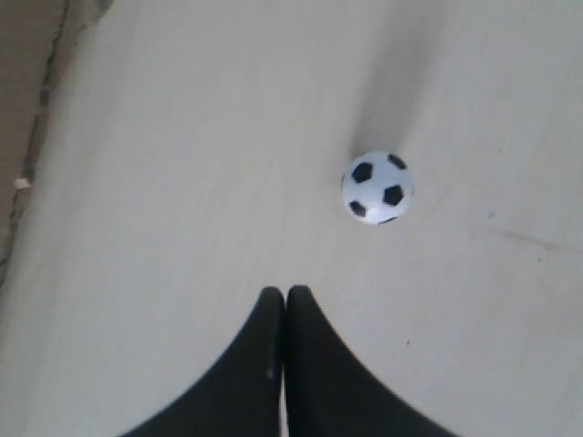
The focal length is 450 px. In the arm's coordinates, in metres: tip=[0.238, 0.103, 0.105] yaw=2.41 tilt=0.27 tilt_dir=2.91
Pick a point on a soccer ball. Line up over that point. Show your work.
Soccer ball: at (377, 182)
Going straight down, the gripper lands at: (231, 211)
Gap right in the image ≈ 0.063 m
Gap up in the image ≈ 0.021 m
Image right, in the arm's axes = (cos(yaw), sin(yaw)) = (cos(2.41), sin(2.41)) = (-0.744, 0.668)
Image up, in the arm's axes = (-sin(yaw), cos(yaw)) = (-0.668, -0.744)
Move = gap right * image right + gap up * image up = 0.063 * (-0.744, 0.668) + 0.021 * (-0.668, -0.744) = (-0.061, 0.026) m
Target = tip + move = (0.238, 0.103) + (-0.061, 0.026) = (0.177, 0.129) m
Length of the move = sqrt((-0.061)^2 + 0.026^2) = 0.066 m
Lined up to begin with (within 0.02 m)? 0.066 >= 0.02, so no
